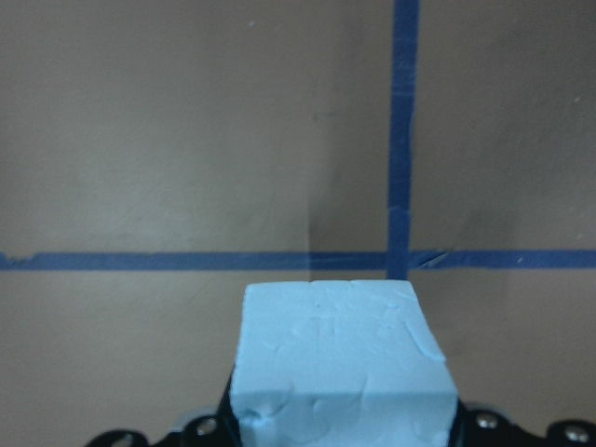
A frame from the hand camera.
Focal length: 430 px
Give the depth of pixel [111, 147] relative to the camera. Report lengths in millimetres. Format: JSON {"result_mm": 192}
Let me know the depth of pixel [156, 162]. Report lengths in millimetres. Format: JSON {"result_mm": 194}
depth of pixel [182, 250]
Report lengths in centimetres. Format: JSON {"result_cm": 20.9}
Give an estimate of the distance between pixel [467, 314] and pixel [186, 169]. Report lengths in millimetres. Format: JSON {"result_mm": 153}
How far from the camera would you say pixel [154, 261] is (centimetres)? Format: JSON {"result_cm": 21.1}
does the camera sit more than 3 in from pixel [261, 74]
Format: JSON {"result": true}
